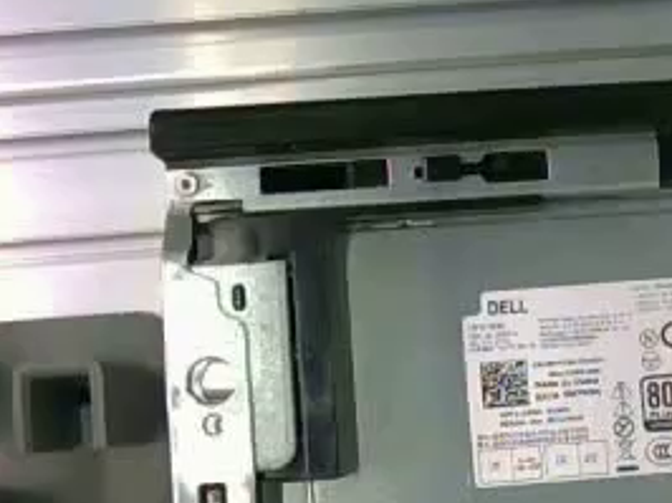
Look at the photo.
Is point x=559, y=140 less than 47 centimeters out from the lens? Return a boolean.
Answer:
True
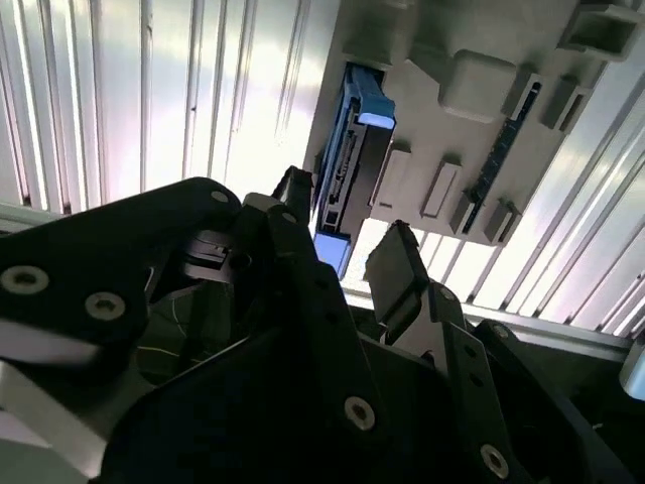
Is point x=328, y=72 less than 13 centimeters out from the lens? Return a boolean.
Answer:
False
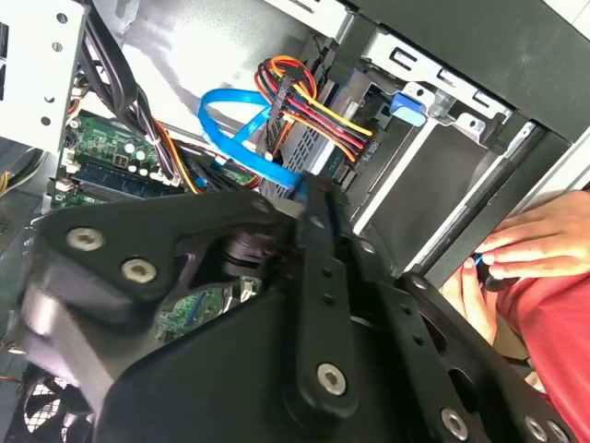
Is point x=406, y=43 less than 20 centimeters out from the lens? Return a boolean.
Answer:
True
